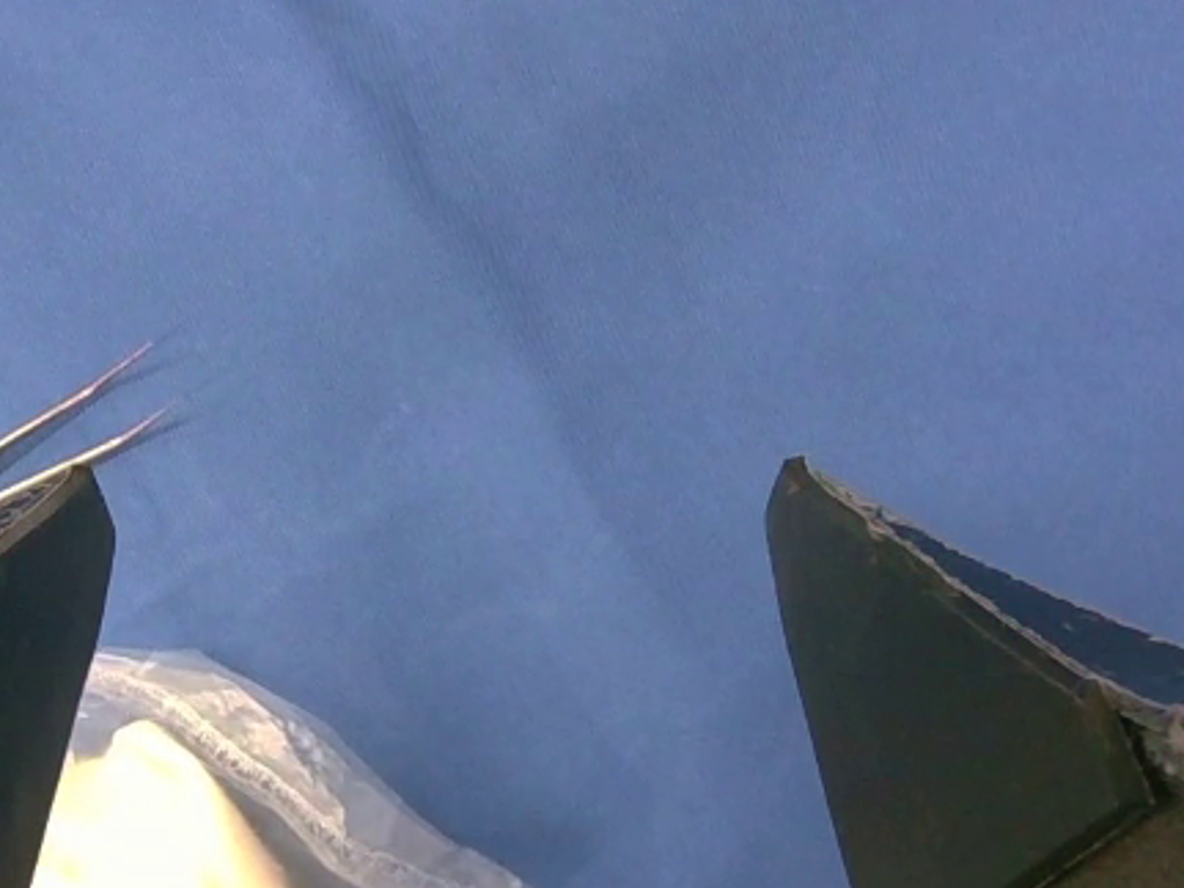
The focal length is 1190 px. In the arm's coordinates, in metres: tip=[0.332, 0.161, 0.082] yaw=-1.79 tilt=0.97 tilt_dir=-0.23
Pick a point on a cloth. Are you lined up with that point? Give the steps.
Cloth: at (674, 92)
Where the gripper would land if lowered vertically: (430, 487)
Error right in the image ≈ 0.046 m
Error up in the image ≈ 0.075 m
Image right, in the arm's axes = (cos(yaw), sin(yaw)) = (cos(-1.79), sin(-1.79)) = (-0.217, -0.976)
Image up, in the arm's axes = (-sin(yaw), cos(yaw)) = (0.976, -0.217)
Move = error right · image right + error up · image up = 0.046 · (-0.217, -0.976) + 0.075 · (0.976, -0.217) = (0.063, -0.061) m
Goal = tip + move = (0.332, 0.161) + (0.063, -0.061) = (0.395, 0.100) m
Distance to move = √(0.063² + (-0.061)²) = 0.088 m
Lined up (within 0.02 m)? 0.088 ≥ 0.02, so no
